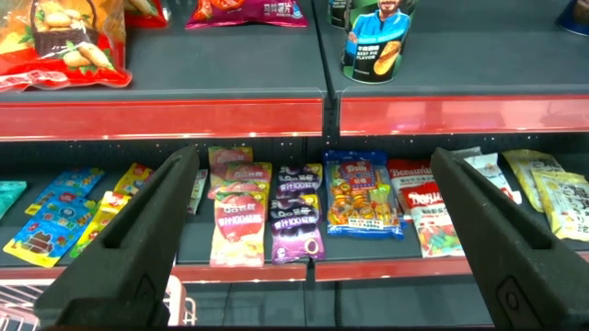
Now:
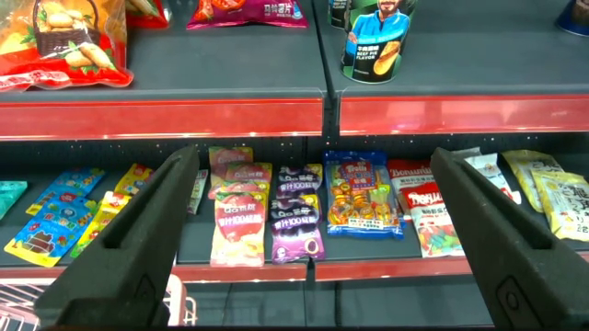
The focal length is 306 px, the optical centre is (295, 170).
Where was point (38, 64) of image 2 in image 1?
[36, 64]
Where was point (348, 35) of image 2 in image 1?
[348, 35]
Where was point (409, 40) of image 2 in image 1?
[410, 40]
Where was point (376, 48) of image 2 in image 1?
[377, 48]
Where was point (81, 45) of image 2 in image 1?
[79, 45]
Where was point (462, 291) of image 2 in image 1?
[462, 291]
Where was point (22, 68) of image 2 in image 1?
[20, 68]
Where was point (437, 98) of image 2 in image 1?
[438, 99]
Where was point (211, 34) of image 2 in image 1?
[210, 33]
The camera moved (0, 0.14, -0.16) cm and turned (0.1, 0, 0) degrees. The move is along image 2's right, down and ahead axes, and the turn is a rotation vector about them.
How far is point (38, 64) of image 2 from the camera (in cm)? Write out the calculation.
In image 1: (36, 64)
Lens distortion: small
Corrected for the turn = (36, 64) rotated by (-0.1, 0, 0) degrees = (36, 65)
Shift in x = 36 - 38 = -2 px, too small to triangulate
Estimated depth ~ 32.0 cm
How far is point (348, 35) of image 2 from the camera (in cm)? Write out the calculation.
In image 1: (348, 35)
Lens distortion: small
Corrected for the turn = (348, 35) rotated by (-0.1, 0, 0) degrees = (348, 36)
Shift in y = 36 - 35 = 1 px, too small to triangulate
Estimated depth ~ 31.6 cm
